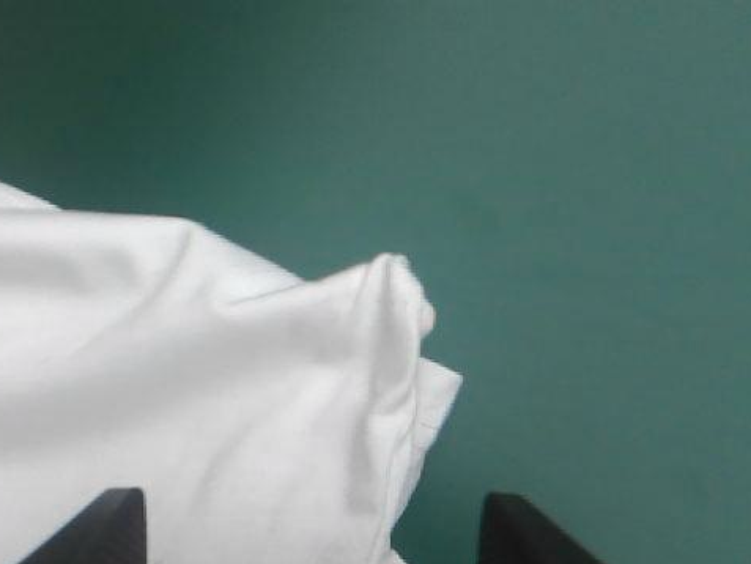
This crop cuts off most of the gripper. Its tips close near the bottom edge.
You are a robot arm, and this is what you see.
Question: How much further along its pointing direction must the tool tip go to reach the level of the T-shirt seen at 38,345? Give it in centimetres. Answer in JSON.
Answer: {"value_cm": 10.3}

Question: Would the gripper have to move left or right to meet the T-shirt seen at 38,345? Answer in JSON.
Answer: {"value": "left"}

